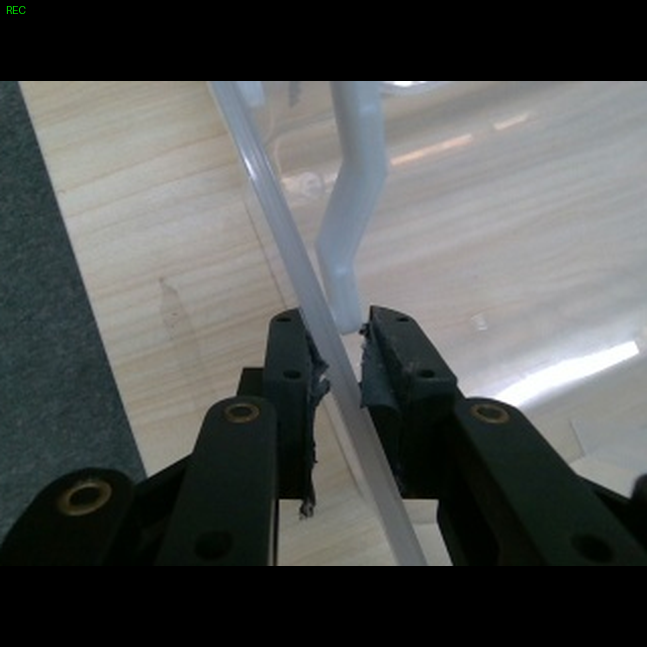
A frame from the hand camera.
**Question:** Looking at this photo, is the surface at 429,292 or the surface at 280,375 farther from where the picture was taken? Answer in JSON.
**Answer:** {"estimate": "surface at 429,292"}

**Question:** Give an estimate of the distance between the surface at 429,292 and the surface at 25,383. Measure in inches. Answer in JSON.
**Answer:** {"estimate_in": 31.0}

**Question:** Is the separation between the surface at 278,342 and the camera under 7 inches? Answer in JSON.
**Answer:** {"estimate": true}

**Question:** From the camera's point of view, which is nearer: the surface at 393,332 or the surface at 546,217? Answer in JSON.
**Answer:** {"estimate": "surface at 393,332"}

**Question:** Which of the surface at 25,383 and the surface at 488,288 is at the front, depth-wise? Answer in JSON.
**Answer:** {"estimate": "surface at 488,288"}

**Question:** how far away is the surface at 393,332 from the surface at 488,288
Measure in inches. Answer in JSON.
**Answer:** {"estimate_in": 4.5}

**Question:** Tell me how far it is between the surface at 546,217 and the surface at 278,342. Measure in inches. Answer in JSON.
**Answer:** {"estimate_in": 6.4}

